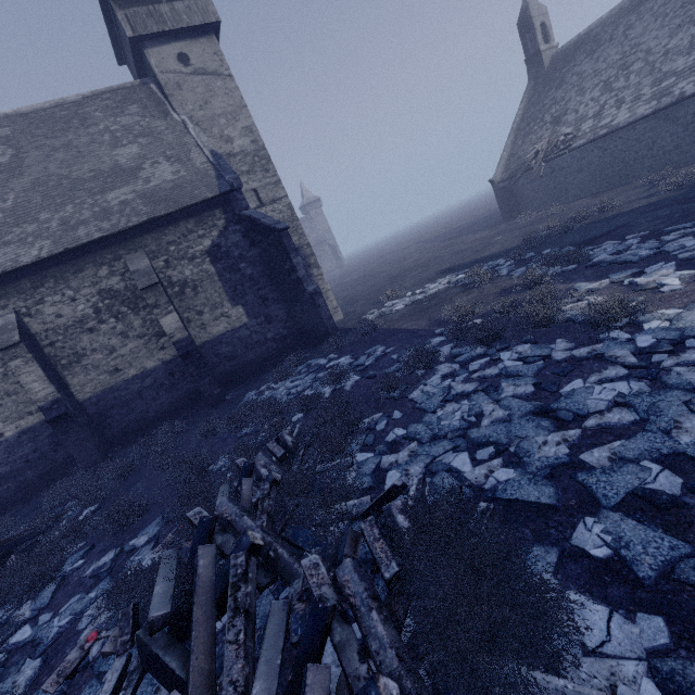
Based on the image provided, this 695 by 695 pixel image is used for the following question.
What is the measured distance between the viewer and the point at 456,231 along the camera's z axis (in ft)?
119

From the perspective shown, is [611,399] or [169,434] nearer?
[611,399]

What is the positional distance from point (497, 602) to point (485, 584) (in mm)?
159

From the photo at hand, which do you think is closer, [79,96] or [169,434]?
[169,434]

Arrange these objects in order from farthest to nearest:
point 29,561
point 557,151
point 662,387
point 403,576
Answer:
point 557,151
point 29,561
point 662,387
point 403,576

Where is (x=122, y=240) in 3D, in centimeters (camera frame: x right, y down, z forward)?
(-799, -379, 1233)

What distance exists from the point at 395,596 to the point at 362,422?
11.3 feet

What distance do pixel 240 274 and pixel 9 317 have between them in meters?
7.38

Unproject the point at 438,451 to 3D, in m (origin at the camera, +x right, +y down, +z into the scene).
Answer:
(1.27, 1.45, 4.86)

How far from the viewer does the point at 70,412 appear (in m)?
11.3

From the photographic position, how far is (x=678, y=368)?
433cm

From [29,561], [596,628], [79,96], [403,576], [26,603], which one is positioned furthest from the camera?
[79,96]

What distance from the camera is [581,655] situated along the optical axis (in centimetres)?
233

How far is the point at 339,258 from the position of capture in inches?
2943

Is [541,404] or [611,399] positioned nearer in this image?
[611,399]

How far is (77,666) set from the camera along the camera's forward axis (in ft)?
13.5

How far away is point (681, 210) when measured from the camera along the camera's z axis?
10391 mm

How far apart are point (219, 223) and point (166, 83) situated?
6.73 meters

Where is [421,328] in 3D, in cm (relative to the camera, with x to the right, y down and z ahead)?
(229, -59, 1071)

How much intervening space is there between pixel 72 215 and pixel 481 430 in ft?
48.5

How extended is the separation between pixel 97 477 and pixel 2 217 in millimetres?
9491

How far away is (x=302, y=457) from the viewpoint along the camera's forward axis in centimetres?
613

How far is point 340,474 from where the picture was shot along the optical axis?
522 cm
